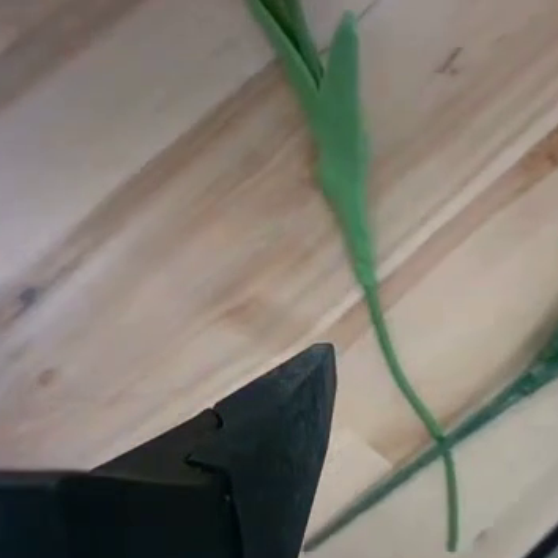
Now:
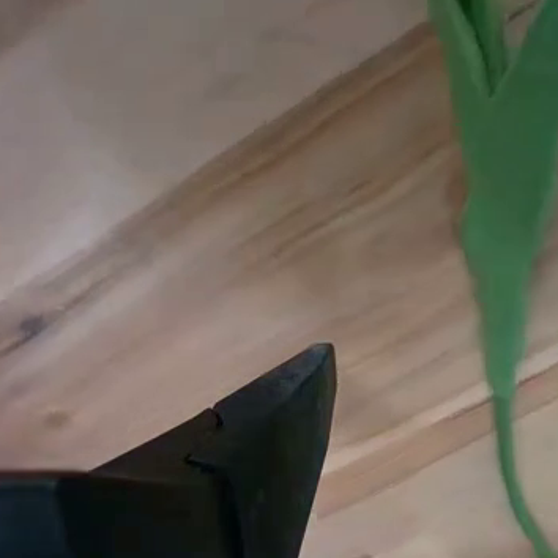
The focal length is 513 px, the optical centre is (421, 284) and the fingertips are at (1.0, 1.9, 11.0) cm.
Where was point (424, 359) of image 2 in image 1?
[315, 274]
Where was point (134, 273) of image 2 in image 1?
[110, 240]
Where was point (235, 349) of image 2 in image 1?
[186, 287]
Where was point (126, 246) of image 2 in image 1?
[103, 220]
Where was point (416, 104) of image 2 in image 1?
[277, 105]
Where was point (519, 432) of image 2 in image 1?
[389, 323]
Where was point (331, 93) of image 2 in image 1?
[227, 104]
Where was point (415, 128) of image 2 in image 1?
[280, 119]
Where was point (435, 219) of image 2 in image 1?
[303, 174]
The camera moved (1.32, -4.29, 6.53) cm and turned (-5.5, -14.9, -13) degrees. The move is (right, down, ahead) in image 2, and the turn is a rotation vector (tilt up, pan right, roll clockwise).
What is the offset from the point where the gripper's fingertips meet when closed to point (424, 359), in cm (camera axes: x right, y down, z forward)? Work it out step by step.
Same point in image 1: (315, 274)
Lens distortion: small
Without the rotation = (315, 274) rotated by (5.5, 14.9, 13) degrees = (459, 217)
Parallax in y = 217 − 359 = -142 px
Pixels from centre = 217 − 284 = -67 px
Depth = (focal length × move down − pixels from centre × move ahead) / parallax = (513 × (-4.29) − (-67) × 6.53) / (-142) = (-2200.77 − (-437.51)) / (-142) = -1763.26 / (-142) = 12.4 cm
Right of the camera = (x − centre x) × depth / focal length = (424 − 421) × 12.4 / 513 = 0.1 cm
Down from the camera = (y − centre y) × depth / focal length = (359 − 284) × 12.4 / 513 = 1.8 cm
Offset = (right, down, depth) − fingertips = (0.1, 1.8, 12.4) − (1.0, 1.9, 11.0) = (-0.9, -0.1, 1.4) cm
Would the fingertips close on that exact spot? maybe
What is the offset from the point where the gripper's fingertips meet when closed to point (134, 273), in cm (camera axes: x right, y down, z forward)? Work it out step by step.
Same point in image 1: (110, 240)
Lens distortion: small
Without the rotation = (110, 240) rotated by (5.5, 14.9, 13) degrees = (287, 149)
Parallax in x = 287 − 134 = 153 px
Pixels from centre = 287 − 421 = -134 px
Depth = (focal length × move right − pixels from centre × move ahead) / parallax = (513 × 1.32 − (-134) × 6.53) / 153 = (677.16 − (-875.02)) / 153 = 1552.18 / 153 = 10.1 cm
Right of the camera = (x − centre x) × depth / focal length = (134 − 421) × 10.1 / 513 = -5.7 cm
Down from the camera = (y − centre y) × depth / focal length = (273 − 284) × 10.1 / 513 = -0.2 cm
Offset = (right, down, depth) − fingertips = (-5.7, -0.2, 10.1) − (1.0, 1.9, 11.0) = (-6.7, -2.1, -0.9) cm
Would the fingertips close on that exact spot? no
